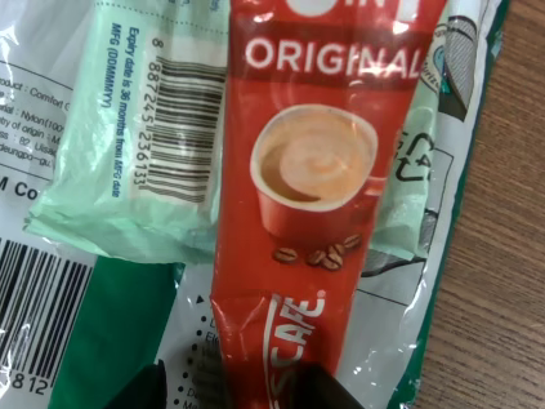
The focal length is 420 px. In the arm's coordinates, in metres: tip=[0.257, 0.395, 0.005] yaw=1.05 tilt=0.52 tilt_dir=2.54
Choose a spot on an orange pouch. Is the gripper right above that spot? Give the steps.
Orange pouch: at (329, 56)
Spot straight below the gripper: (233, 384)
Offset right in the picture ~ 0.012 m
Offset up in the picture ~ 0.058 m
Picture right, in the arm's axes = (cos(yaw), sin(yaw)) = (cos(1.05), sin(1.05)) = (0.498, 0.867)
Picture up, in the arm's axes = (-sin(yaw), cos(yaw)) = (-0.867, 0.498)
Move = offset right * picture right + offset up * picture up = 0.012 * (0.498, 0.867) + 0.058 * (-0.867, 0.498) = (-0.044, 0.039) m
New position = tip + move = (0.257, 0.395) + (-0.044, 0.039) = (0.213, 0.434) m
Length of the move = sqrt((-0.044)**2 + 0.039**2) = 0.059 m
Lined up (within 0.02 m)? 0.059 >= 0.02, so no
